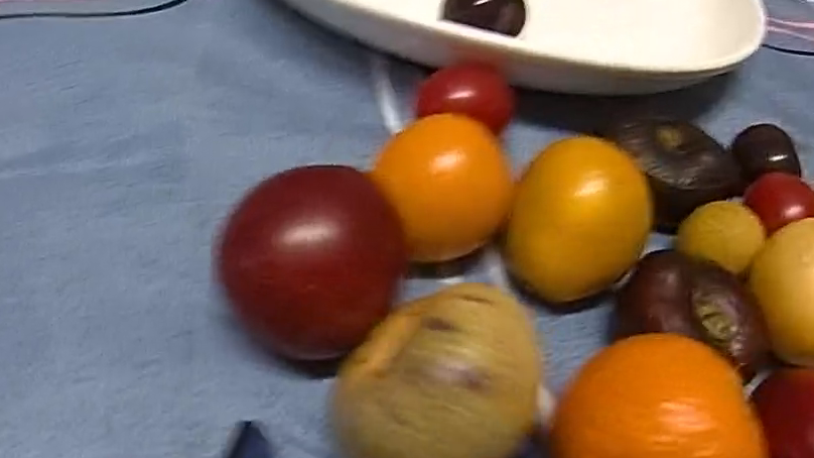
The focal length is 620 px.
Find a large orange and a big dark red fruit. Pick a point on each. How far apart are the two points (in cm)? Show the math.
Large orange: pixel (661, 435), depth ~ 9.5 cm
Big dark red fruit: pixel (310, 260), depth ~ 11.7 cm
Difference across the image ~ 6.7 cm
Depth difference = 11.7 - 9.5 = 2.2 cm
Distance = sqrt(difference across the image**2 + depth difference**2) = sqrt(6.7**2 + 2.2**2) = 7.1 cm
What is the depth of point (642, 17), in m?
0.256
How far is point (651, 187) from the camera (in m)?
0.167
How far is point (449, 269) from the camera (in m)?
0.159
